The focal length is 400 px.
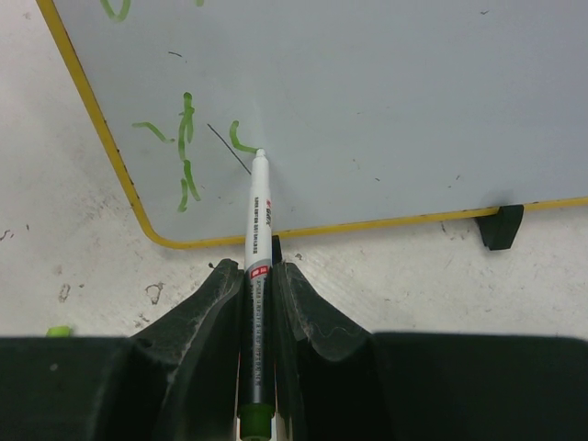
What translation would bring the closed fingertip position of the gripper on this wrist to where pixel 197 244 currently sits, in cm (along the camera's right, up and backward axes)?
(-4.5, 0.3, -9.1)

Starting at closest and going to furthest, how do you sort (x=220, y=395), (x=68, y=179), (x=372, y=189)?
(x=220, y=395)
(x=372, y=189)
(x=68, y=179)

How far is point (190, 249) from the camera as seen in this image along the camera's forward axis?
0.26m

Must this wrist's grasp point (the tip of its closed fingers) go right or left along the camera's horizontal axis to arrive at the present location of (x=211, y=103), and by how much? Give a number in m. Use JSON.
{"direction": "left", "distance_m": 0.022}

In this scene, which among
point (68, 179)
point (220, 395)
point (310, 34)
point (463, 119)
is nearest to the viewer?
point (220, 395)

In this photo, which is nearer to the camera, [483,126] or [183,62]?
[183,62]

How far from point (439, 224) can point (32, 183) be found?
0.28 m

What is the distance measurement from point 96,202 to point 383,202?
0.625 feet

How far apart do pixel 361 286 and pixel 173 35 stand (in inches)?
6.94

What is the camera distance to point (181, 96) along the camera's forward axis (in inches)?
6.63

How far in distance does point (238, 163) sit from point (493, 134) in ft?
0.42

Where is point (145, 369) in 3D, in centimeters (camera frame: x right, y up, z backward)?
(-1.4, -1.4, -3.6)

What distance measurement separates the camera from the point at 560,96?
0.629 ft

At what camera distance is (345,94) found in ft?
0.58

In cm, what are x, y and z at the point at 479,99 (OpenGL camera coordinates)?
(8.4, 5.5, -18.8)

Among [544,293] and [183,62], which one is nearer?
[183,62]

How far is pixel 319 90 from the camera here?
175 mm

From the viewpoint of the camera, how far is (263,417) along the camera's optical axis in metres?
0.10

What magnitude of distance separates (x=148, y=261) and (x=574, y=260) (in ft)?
0.89

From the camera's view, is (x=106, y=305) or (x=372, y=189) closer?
(x=372, y=189)

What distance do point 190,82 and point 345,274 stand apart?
15.0 centimetres

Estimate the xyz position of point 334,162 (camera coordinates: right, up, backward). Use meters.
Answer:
(0.020, 0.030, -0.205)

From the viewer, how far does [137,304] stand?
0.24 m

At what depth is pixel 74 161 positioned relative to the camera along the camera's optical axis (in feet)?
0.91

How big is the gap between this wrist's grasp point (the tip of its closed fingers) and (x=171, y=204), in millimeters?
87

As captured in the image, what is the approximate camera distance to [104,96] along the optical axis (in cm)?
16.3

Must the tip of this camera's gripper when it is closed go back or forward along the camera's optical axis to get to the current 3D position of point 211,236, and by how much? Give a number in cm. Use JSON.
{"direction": "forward", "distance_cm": 8.7}
